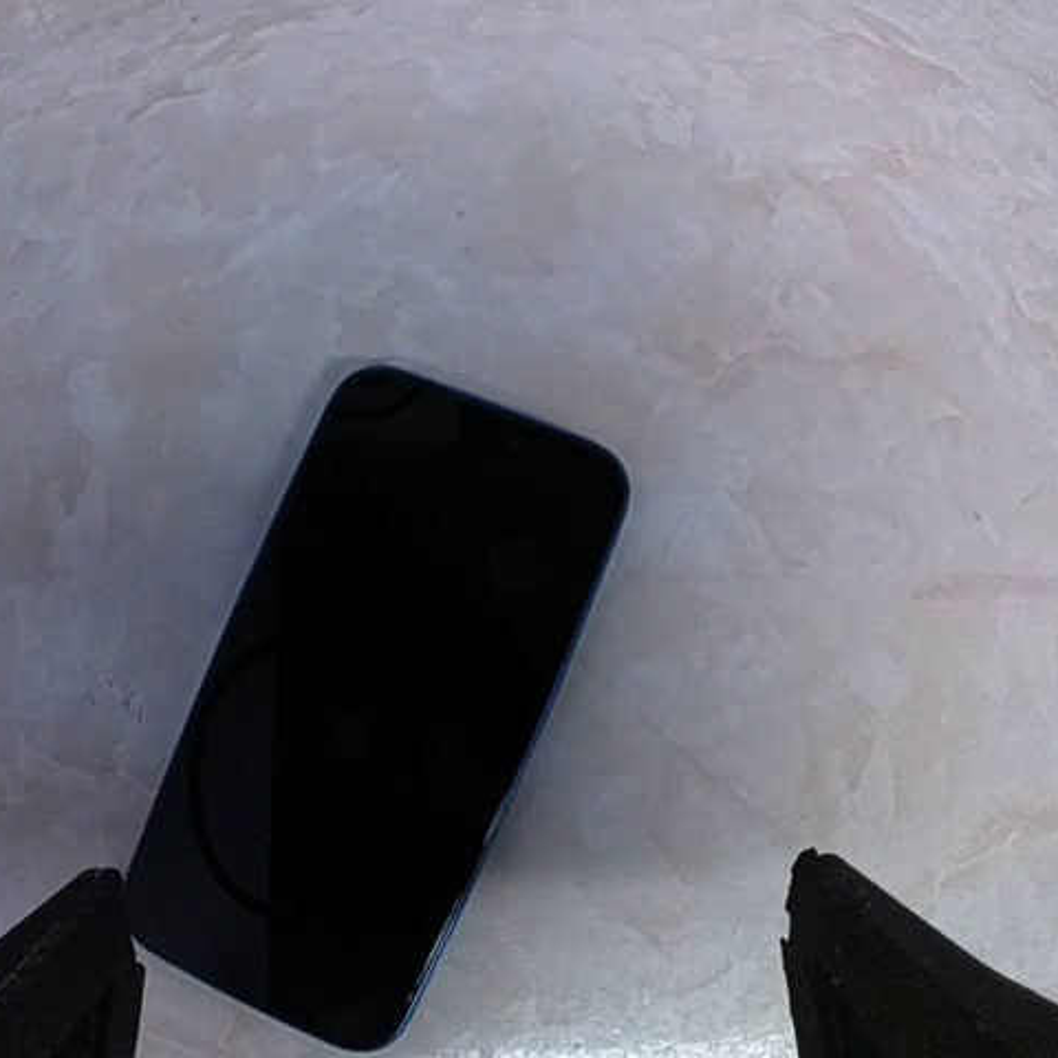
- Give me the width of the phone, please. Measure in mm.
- 70 mm
